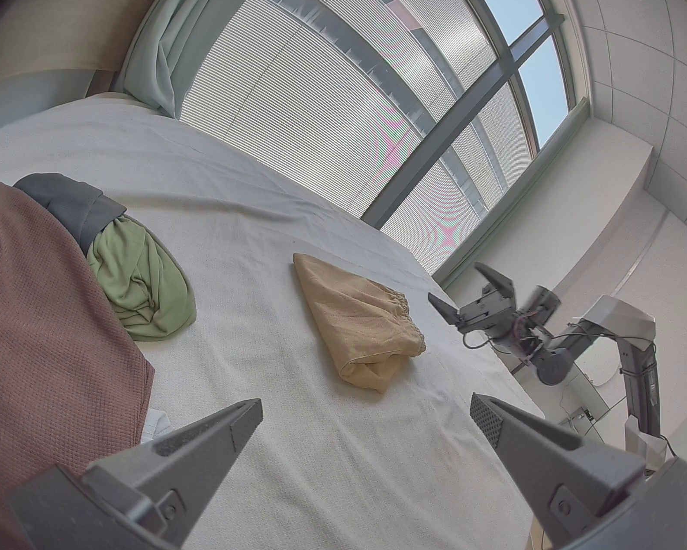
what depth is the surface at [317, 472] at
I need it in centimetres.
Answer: About 16.0 cm
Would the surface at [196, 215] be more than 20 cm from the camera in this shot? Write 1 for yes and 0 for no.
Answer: 1
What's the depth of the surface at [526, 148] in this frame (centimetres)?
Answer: About 155.7 cm
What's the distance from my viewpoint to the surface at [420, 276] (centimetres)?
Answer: About 121.8 cm
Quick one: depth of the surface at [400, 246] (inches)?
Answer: About 62.3 in
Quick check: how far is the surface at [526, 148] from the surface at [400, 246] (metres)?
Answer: About 1.644 m
